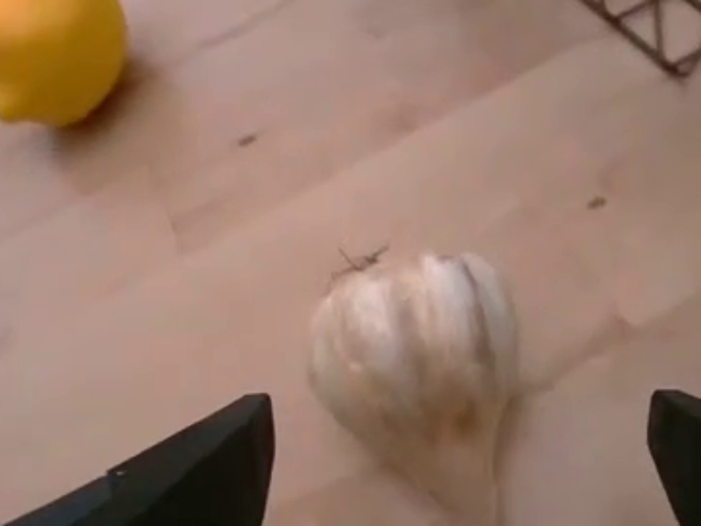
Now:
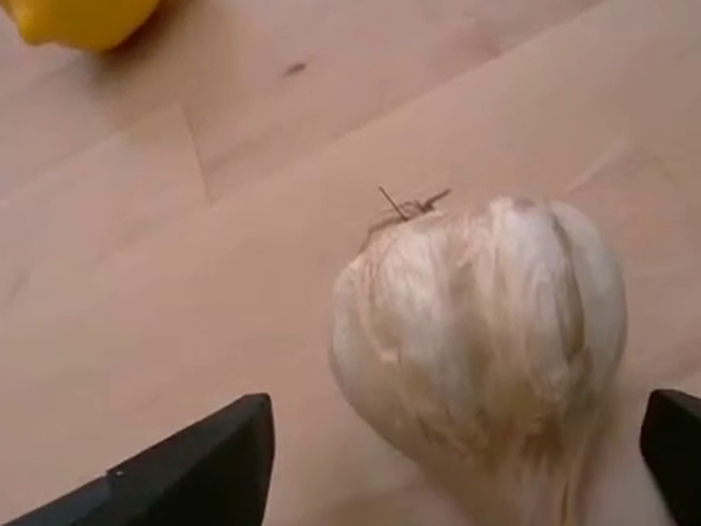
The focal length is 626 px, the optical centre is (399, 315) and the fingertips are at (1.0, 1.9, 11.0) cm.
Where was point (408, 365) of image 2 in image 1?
[370, 372]
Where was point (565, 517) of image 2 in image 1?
[487, 474]
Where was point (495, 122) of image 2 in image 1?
[416, 186]
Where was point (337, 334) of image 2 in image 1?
[317, 353]
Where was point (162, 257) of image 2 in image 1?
[143, 302]
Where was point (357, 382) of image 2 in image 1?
[331, 386]
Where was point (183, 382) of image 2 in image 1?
[175, 403]
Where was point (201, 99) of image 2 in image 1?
[164, 167]
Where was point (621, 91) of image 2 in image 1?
[508, 161]
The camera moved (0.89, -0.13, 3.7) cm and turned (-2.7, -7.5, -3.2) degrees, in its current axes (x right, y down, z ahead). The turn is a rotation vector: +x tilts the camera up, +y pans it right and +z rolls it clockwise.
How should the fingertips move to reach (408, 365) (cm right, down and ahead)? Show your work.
Match in image 1: (370, 372)
Lens distortion: small
Without the rotation = (370, 372) rotated by (2.7, 7.5, 3.2) degrees = (450, 343)
Disparity in x = 450 - 408 = 42 px
Pixels from centre = 450 - 399 = 51 px
Depth = (focal length * move right - pixels from centre * move ahead) / disparity = (626 * 0.89 - 51 * 3.7) / 42 = (557.14 - 188.7) / 42 = 368.44 / 42 = 8.8 cm
Right of the camera = (x - centre x) * depth / focal length = (408 - 399) * 8.8 / 626 = 0.1 cm
Down from the camera = (y - centre y) * depth / focal length = (365 - 315) * 8.8 / 626 = 0.7 cm
From the fingertips = (right, down, depth) - fingertips = (0.1, 0.7, 8.8) - (1.0, 1.9, 11.0) = (-0.9, -1.2, -2.2) cm
If I closed now, would that point be between the fingertips? no
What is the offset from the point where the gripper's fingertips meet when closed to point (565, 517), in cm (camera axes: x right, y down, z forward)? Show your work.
Match in image 1: (487, 474)
Lens distortion: small
Without the rotation = (487, 474) rotated by (2.7, 7.5, 3.2) degrees = (563, 454)
Disparity in y = 454 - 517 = -63 px
Pixels from centre = 454 - 315 = 139 px
Depth = (focal length * move down - pixels from centre * move ahead) / disparity = (626 * (-0.13) - 139 * 3.7) / (-63) = (-81.38 - 514.3) / (-63) = -595.68 / (-63) = 9.5 cm
Right of the camera = (x - centre x) * depth / focal length = (565 - 399) * 9.5 / 626 = 2.5 cm
Down from the camera = (y - centre y) * depth / focal length = (517 - 315) * 9.5 / 626 = 3.1 cm
From the fingertips = (right, down, depth) - fingertips = (2.5, 3.1, 9.5) - (1.0, 1.9, 11.0) = (1.5, 1.2, -1.5) cm
If I closed now, would that point be between the fingertips? yes
